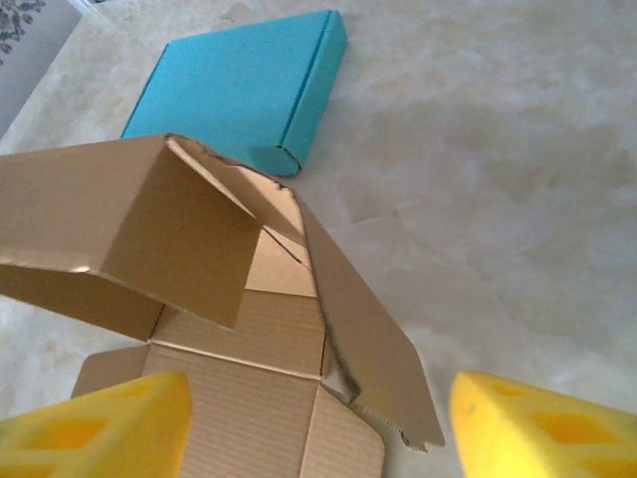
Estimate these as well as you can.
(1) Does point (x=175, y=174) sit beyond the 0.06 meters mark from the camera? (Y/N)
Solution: Y
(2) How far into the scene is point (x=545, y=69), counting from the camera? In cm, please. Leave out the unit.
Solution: 24.2
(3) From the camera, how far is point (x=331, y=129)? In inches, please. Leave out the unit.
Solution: 11.8
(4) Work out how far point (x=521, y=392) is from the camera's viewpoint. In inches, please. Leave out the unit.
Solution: 3.1
